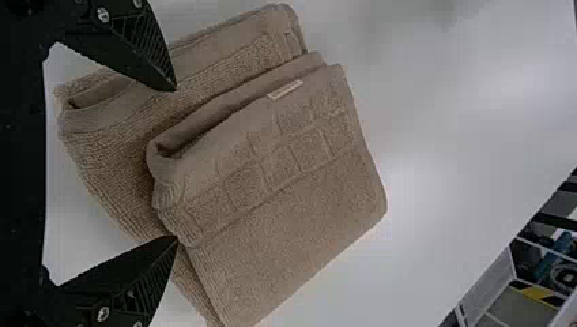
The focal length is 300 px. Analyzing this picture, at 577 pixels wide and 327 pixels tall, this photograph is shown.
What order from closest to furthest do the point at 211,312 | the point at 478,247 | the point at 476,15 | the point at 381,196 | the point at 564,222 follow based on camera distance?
the point at 211,312, the point at 381,196, the point at 476,15, the point at 478,247, the point at 564,222

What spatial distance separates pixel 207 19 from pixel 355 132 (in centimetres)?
14.5

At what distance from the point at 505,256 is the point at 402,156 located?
2030 mm

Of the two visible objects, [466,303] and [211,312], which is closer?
[211,312]

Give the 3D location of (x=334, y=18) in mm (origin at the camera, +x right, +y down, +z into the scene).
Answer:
(37, -127, 261)

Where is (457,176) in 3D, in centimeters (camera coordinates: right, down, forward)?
(20.6, 1.8, 36.6)

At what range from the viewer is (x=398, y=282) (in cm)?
33.9

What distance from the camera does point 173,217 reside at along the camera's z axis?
0.192 meters

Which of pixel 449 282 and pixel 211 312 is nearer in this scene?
pixel 211 312

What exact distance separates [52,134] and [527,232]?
2.586m

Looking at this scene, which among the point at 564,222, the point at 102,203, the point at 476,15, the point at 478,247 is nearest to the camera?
the point at 102,203

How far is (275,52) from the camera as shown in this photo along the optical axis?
0.714 ft

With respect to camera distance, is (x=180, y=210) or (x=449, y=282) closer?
(x=180, y=210)

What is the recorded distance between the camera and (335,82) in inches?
9.29

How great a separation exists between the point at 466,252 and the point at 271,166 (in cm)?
32.3

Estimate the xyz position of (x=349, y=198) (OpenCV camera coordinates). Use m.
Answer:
(0.048, 0.031, 0.254)

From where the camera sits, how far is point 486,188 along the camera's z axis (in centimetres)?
39.6

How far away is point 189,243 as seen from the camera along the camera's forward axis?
199mm

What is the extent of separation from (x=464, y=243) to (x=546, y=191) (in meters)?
0.205

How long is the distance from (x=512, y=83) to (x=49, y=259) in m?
0.524

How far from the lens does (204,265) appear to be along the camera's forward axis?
20.5 centimetres

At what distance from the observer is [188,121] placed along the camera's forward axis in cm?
19.1

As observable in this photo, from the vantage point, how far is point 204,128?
196 millimetres
